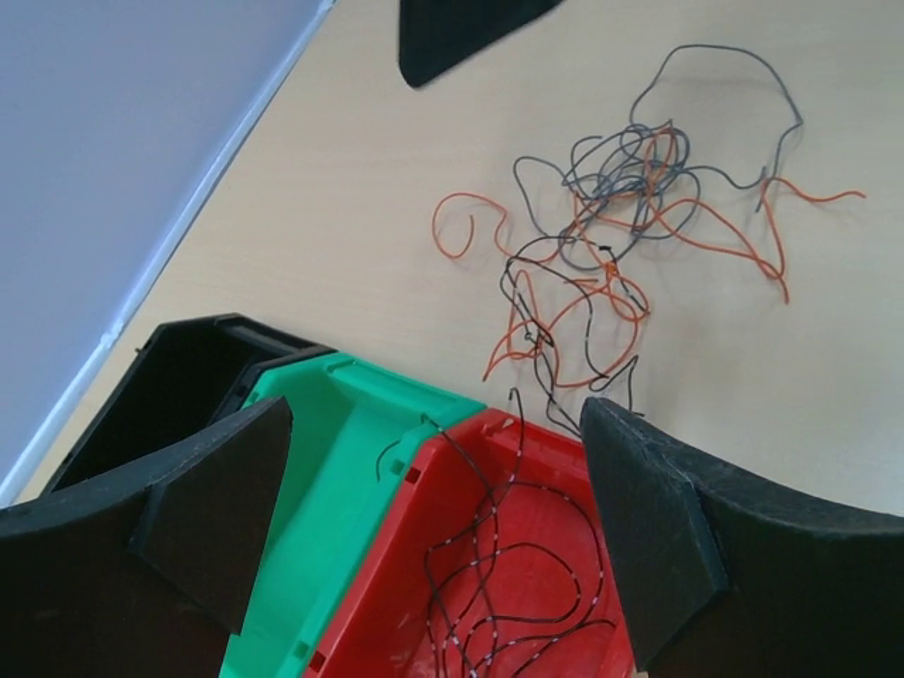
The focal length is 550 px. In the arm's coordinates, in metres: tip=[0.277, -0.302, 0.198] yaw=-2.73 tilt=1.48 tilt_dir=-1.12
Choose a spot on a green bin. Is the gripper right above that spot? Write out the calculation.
Green bin: at (346, 480)
Going straight down, the gripper lands at: (581, 550)
Gap right in the image ≈ -0.145 m
Gap up in the image ≈ 0.057 m
Image right, in the arm's axes = (cos(yaw), sin(yaw)) = (cos(-2.73), sin(-2.73)) = (-0.916, -0.400)
Image up, in the arm's axes = (-sin(yaw), cos(yaw)) = (0.400, -0.916)
Move = gap right × image right + gap up × image up = -0.145 × (-0.916, -0.400) + 0.057 × (0.400, -0.916) = (0.156, 0.006) m
Target = tip + move = (0.277, -0.302) + (0.156, 0.006) = (0.433, -0.296) m
Distance to move = √(0.156² + 0.006²) = 0.156 m
Lined up (within 0.02 m)? 0.156 ≥ 0.02, so no
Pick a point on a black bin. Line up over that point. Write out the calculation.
Black bin: at (156, 389)
Going straight down, the gripper lands at: (581, 550)
Gap right in the image ≈ -0.275 m
Gap up in the image ≈ 0.124 m
Image right, in the arm's axes = (cos(yaw), sin(yaw)) = (cos(-2.73), sin(-2.73)) = (-0.916, -0.400)
Image up, in the arm's axes = (-sin(yaw), cos(yaw)) = (0.400, -0.916)
Move = gap right × image right + gap up × image up = -0.275 × (-0.916, -0.400) + 0.124 × (0.400, -0.916) = (0.301, -0.004) m
Target = tip + move = (0.277, -0.302) + (0.301, -0.004) = (0.578, -0.306) m
Distance to move = √(0.301² + (-0.004)²) = 0.301 m
Lined up already (within 0.02 m)? 0.301 ≥ 0.02, so no
